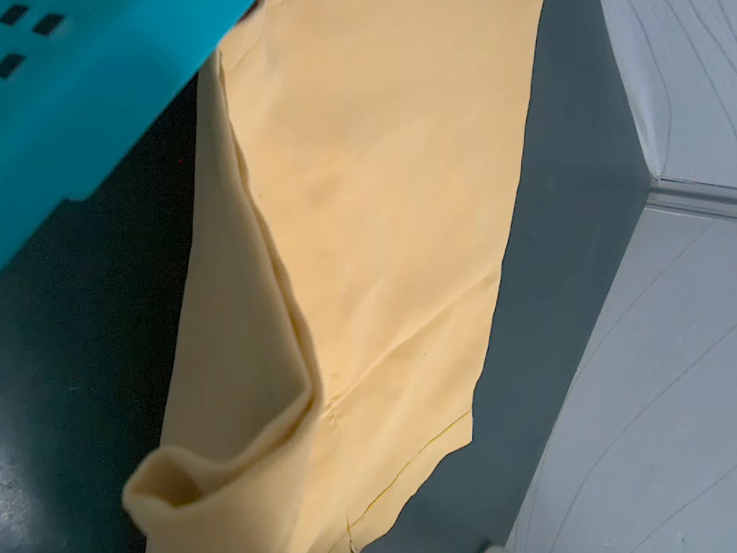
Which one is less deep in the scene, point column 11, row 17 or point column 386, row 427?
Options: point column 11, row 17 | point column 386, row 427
point column 11, row 17
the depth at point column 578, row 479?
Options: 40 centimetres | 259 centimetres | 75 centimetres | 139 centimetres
75 centimetres
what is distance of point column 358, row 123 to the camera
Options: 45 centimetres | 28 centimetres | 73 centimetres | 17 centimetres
28 centimetres
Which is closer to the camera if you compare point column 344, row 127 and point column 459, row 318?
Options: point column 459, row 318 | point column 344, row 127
point column 344, row 127
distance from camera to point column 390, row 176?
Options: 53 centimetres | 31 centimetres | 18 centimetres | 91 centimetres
31 centimetres
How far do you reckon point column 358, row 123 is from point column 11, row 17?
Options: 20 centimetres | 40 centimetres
20 centimetres
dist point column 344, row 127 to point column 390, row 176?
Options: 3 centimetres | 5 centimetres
5 centimetres
